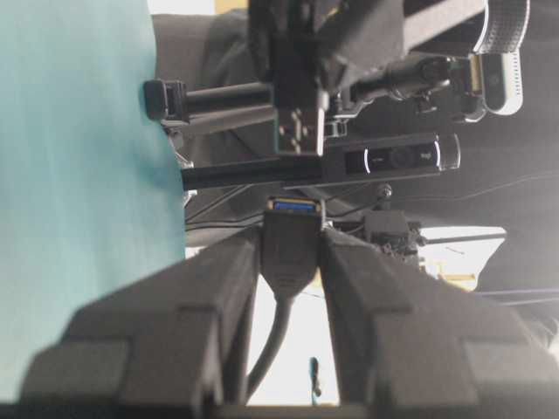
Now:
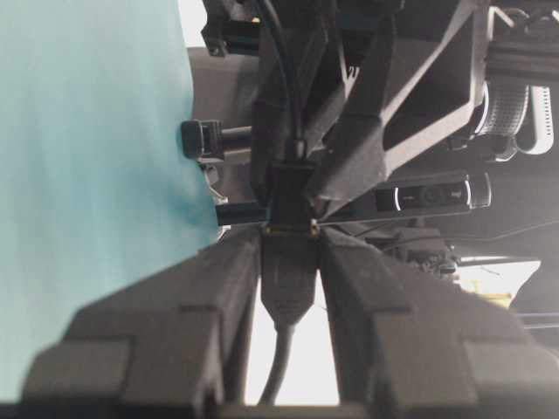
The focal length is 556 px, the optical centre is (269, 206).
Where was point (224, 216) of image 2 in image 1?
[189, 181]
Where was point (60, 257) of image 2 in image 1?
[14, 221]
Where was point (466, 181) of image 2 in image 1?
[436, 142]
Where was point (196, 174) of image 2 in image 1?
[159, 137]
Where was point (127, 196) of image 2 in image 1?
[86, 159]
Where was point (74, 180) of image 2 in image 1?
[28, 139]
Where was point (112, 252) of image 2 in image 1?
[71, 217]
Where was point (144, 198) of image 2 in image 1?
[105, 161]
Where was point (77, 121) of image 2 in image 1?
[30, 77]
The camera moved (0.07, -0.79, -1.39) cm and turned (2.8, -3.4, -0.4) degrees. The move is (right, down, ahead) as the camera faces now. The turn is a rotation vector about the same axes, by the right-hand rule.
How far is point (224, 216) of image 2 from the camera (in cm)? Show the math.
Same point in image 1: (189, 181)
Lens distortion: small
Corrected for the turn = (189, 181) rotated by (-2.8, 3.4, 0.4) degrees = (223, 208)
Shift in y = 208 - 216 = -8 px, too small to triangulate
Depth ~ 53.9 cm
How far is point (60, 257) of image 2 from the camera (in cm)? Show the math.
Same point in image 1: (14, 221)
Lens distortion: small
Corrected for the turn = (14, 221) rotated by (-2.8, 3.4, 0.4) degrees = (52, 246)
Shift in y = 246 - 257 = -11 px
Pixels from centre = 246 - 206 = 40 px
Depth = (focal length * move down - pixels from centre * move ahead) / shift = (556 * (-0.79) - 40 * (-1.39)) / (-11) = (-439.24 - (-55.6)) / (-11) = -383.64 / (-11) = 34.9 cm
